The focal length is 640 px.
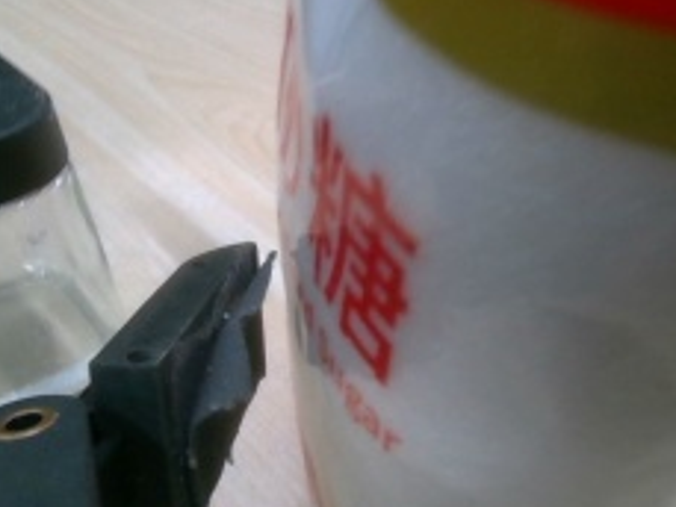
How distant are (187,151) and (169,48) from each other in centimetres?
12.5

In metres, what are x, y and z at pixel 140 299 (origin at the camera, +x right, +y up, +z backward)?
(-0.065, -0.015, -0.223)

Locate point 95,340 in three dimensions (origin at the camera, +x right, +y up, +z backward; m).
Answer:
(-0.074, -0.027, -0.208)

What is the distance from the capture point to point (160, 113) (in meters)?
0.326

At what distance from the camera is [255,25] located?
0.412 meters

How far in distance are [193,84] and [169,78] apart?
15 mm

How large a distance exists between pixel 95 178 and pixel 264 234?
8.8 centimetres

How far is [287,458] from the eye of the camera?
0.560 feet

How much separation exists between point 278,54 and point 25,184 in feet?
0.843

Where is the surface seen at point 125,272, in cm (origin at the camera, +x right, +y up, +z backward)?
(-7.3, -0.7, -23.3)

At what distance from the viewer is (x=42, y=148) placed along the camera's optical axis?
0.470 ft

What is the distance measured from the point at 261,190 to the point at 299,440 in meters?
0.122

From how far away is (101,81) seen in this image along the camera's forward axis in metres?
0.357

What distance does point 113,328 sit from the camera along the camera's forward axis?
210mm

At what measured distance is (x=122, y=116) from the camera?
0.324 m

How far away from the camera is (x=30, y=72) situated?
36.9 cm

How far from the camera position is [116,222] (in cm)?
25.7

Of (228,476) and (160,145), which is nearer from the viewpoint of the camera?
(228,476)

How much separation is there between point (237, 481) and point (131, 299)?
0.272ft
